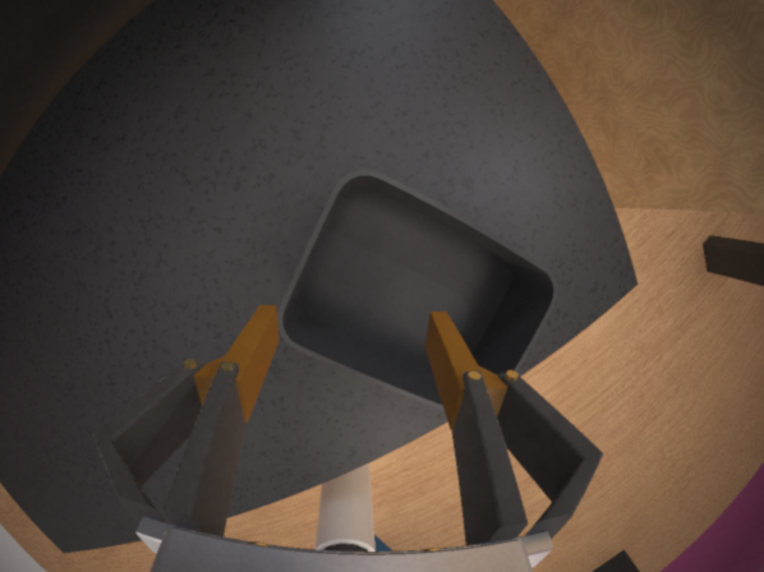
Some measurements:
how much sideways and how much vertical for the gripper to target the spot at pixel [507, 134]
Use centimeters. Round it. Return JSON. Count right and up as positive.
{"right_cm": 15, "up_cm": 11}
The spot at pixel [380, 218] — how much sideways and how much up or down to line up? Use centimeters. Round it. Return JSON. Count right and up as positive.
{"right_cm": 2, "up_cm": 2}
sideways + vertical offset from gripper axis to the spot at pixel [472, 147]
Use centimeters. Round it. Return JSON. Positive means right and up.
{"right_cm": 11, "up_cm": 10}
